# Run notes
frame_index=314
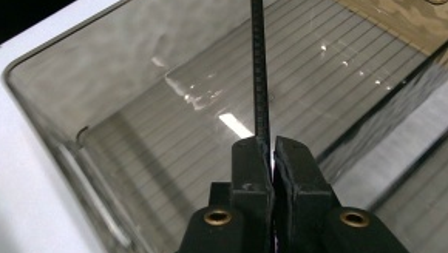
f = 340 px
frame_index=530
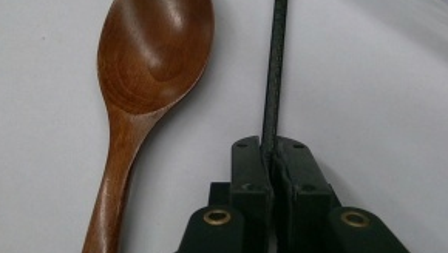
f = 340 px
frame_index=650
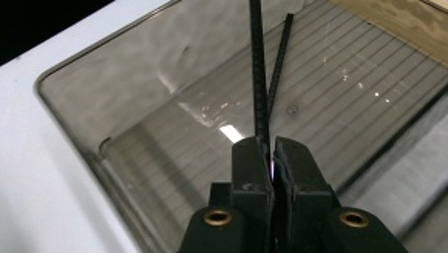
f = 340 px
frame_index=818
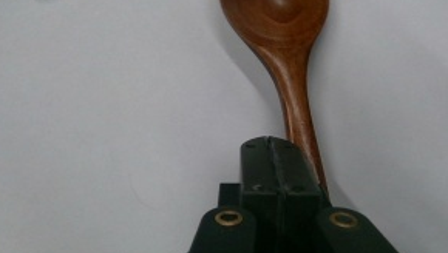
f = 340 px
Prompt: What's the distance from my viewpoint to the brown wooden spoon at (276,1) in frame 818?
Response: ~10.6 centimeters

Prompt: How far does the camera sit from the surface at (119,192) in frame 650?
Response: ~23.2 centimeters

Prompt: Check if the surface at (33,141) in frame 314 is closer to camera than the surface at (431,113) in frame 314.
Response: No

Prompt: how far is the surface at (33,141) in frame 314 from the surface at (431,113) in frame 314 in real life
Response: ~29.0 centimeters

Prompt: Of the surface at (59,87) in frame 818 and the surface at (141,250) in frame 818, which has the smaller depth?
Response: The surface at (141,250) in frame 818

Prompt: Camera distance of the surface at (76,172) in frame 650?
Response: ~24.6 centimeters

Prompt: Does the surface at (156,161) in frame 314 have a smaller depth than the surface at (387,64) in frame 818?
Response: No

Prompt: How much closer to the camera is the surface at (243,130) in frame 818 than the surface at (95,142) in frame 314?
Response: 13.0 centimeters

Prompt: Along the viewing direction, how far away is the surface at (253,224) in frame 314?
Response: ~7.4 centimeters

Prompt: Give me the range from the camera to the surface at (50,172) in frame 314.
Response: ~24.4 centimeters

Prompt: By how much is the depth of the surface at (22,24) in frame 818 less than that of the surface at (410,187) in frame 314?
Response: 5.2 centimeters

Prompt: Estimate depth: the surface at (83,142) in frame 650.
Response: ~23.1 centimeters

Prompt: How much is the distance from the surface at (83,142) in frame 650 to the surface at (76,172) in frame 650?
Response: ~2.9 centimeters

